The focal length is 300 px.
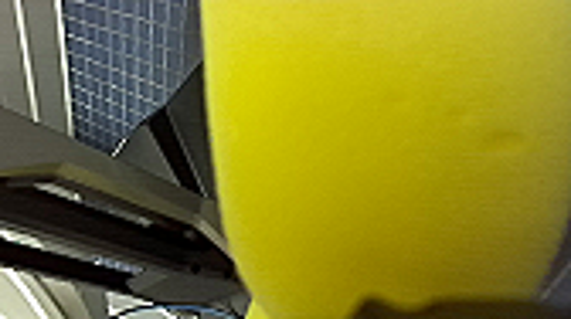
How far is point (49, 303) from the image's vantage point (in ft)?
1.65

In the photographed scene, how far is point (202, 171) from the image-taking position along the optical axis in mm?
511

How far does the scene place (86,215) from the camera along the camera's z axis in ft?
0.77

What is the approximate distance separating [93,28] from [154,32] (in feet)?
0.81

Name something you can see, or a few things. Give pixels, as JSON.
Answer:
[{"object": "sponge", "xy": [382, 144]}]

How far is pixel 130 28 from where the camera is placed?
79.8cm

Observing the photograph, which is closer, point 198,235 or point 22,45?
point 198,235

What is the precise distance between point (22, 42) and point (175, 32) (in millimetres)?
512

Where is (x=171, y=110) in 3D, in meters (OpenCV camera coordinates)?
(-0.185, -0.091, 0.518)

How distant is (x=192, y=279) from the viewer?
278mm

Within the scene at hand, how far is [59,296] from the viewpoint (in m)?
0.52

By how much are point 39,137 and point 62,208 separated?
0.187ft

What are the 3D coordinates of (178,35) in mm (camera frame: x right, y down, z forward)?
(-246, -315, 735)

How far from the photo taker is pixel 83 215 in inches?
9.20

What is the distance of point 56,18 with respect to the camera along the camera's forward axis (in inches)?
35.88

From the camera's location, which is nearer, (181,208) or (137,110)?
(181,208)

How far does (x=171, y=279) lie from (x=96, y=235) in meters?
0.08
